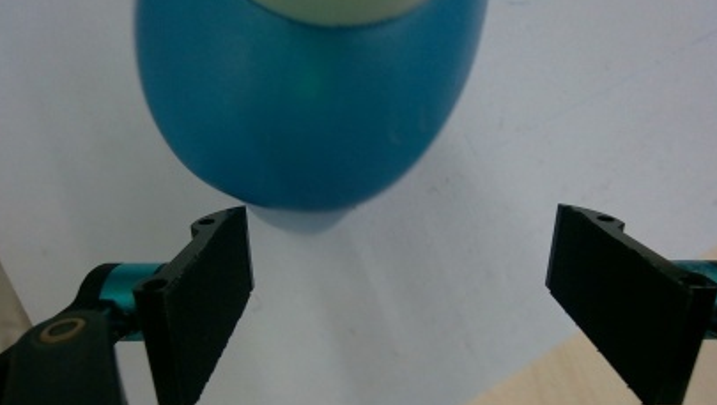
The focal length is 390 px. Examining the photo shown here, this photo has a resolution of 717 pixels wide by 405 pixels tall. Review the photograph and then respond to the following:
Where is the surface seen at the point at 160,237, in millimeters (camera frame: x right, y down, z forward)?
(-104, 19, 201)

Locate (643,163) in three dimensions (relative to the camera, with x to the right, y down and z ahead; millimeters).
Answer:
(183, -25, 245)

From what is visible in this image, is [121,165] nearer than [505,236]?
Yes

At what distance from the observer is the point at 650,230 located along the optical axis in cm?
24.1

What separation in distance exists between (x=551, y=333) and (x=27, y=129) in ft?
1.013

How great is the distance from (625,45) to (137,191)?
314 mm

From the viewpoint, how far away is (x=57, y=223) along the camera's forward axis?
0.195m

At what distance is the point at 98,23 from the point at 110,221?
109 mm

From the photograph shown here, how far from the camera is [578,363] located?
0.739 feet

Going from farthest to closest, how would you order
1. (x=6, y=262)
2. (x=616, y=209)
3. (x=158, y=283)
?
(x=616, y=209), (x=6, y=262), (x=158, y=283)

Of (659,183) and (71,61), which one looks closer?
(71,61)

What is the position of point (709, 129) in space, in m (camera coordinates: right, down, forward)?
(0.234, -0.048, 0.255)

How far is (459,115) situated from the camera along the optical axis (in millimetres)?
231

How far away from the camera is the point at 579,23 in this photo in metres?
0.249

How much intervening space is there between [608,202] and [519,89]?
0.090 metres

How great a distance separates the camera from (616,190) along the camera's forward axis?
9.47 inches

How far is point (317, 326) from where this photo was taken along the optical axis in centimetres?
20.7

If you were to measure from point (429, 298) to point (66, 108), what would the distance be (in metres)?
0.221

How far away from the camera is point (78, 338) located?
0.056m

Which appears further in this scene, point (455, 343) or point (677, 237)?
point (677, 237)

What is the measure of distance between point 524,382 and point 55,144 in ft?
0.945

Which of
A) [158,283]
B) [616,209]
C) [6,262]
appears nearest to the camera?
[158,283]

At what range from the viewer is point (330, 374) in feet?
0.674
